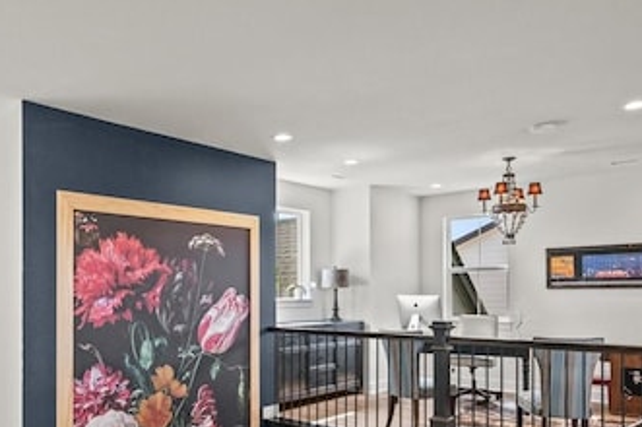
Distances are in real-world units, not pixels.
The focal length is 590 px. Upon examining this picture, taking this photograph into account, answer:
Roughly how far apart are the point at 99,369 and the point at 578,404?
3550 millimetres

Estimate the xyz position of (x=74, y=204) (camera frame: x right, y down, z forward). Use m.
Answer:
(-1.74, -0.07, 3.94)

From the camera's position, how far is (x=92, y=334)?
13.0 feet

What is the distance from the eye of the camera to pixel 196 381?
185 inches

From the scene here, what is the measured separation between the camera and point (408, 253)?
8.66 meters

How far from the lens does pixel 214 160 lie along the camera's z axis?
17.0 feet

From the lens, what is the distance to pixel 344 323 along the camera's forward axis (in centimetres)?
760

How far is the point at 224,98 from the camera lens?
3.87 metres

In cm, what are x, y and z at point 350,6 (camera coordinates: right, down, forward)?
(11, -90, 278)

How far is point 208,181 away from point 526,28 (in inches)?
111

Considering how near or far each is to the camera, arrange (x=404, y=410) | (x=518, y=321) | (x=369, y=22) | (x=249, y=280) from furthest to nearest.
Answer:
(x=518, y=321)
(x=404, y=410)
(x=249, y=280)
(x=369, y=22)

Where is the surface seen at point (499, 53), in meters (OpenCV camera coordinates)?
(0.91, -0.83, 3.45)

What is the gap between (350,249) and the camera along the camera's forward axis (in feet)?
26.6

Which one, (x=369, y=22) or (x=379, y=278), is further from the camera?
(x=379, y=278)

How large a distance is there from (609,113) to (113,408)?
4215 mm

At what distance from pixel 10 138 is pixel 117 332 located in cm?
155

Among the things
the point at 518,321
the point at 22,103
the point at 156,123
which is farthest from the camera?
the point at 518,321

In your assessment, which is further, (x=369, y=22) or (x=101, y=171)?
(x=101, y=171)

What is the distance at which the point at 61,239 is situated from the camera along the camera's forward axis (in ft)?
12.6

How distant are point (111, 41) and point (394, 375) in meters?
3.72

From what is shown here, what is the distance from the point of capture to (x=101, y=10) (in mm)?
2615

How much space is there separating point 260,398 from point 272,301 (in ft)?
3.07

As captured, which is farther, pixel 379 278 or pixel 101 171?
pixel 379 278
